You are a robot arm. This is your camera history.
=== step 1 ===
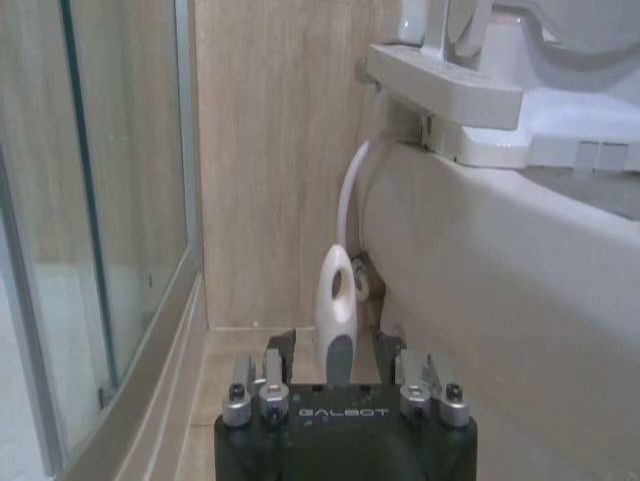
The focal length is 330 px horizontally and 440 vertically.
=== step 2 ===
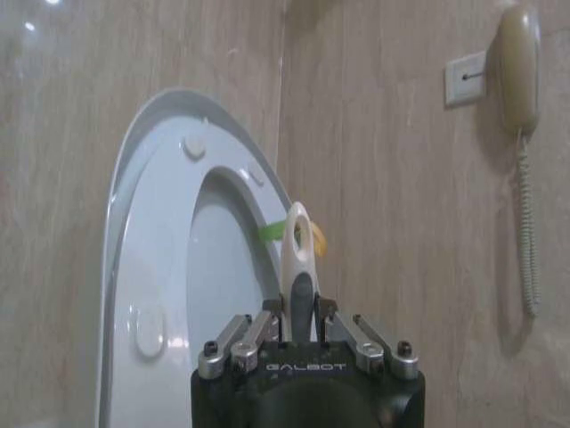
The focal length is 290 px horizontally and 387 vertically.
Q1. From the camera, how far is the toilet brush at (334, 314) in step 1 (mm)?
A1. About 178 millimeters.

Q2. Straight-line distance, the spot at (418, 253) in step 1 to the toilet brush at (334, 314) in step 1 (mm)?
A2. About 311 millimeters.

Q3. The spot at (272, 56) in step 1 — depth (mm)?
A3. About 671 millimeters.

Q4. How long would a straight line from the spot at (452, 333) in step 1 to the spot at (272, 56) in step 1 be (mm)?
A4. About 532 millimeters.

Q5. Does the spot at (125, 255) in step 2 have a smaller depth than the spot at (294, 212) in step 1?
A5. Yes.

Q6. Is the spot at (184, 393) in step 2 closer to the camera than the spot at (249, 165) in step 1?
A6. Yes.

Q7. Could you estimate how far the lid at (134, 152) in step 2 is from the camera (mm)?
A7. About 337 millimeters.

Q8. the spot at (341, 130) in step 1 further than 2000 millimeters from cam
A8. No.

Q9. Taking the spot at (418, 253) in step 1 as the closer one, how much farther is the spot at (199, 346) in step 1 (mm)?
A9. About 248 millimeters.

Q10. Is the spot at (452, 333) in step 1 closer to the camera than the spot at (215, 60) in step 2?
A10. Yes.

